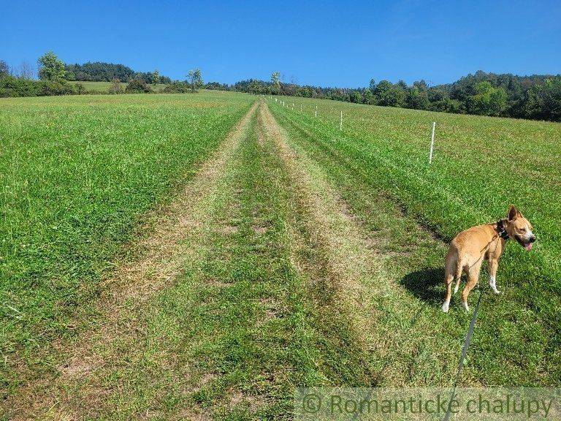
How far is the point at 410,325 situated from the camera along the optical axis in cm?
434

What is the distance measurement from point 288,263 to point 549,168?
627 inches

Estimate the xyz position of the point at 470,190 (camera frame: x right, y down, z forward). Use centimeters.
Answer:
(563, -59, 1014)

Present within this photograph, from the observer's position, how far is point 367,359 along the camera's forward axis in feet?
12.3

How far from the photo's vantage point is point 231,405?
3211mm

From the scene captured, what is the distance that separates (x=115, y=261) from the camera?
5789 millimetres

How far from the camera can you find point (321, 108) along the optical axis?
6309 centimetres

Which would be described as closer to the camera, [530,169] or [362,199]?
[362,199]

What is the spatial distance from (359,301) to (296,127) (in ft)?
71.7

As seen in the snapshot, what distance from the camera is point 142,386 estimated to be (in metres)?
3.40

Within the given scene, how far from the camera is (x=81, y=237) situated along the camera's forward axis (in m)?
6.24

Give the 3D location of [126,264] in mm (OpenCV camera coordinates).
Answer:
(-2599, 903, 5762)

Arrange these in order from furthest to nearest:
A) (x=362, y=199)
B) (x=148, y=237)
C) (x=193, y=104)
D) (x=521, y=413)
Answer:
(x=193, y=104)
(x=362, y=199)
(x=148, y=237)
(x=521, y=413)

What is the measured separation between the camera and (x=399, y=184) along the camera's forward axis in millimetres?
10383

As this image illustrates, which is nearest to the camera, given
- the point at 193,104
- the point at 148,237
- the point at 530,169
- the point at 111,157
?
the point at 148,237

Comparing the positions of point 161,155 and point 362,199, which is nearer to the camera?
point 362,199

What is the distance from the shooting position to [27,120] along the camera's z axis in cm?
2527

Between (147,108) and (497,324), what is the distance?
47.5m

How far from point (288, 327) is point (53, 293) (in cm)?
331

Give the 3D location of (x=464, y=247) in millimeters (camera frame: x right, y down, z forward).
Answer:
(2378, 477, 4434)

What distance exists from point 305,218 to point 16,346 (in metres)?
5.56

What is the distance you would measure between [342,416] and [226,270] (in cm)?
301

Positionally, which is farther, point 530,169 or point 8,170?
point 530,169
